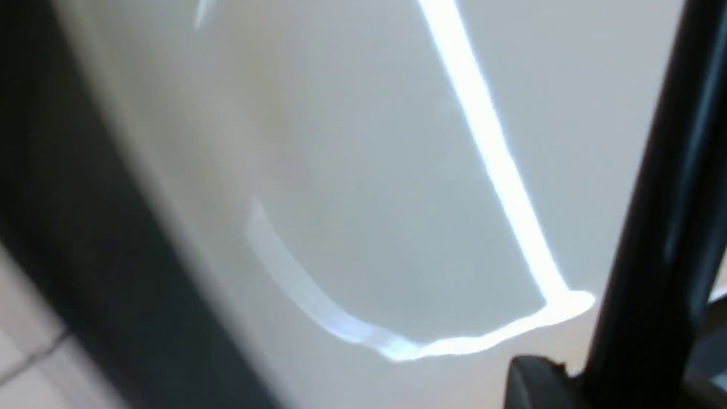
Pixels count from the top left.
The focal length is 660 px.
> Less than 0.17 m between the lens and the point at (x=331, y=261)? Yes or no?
No.
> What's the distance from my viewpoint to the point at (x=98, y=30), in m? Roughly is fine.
0.20 m.
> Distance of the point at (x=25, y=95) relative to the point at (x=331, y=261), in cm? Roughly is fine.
12 cm.
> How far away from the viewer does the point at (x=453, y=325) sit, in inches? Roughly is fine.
11 in.
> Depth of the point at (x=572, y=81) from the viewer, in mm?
238 mm.
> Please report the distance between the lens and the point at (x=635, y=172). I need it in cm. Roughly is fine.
26 cm.
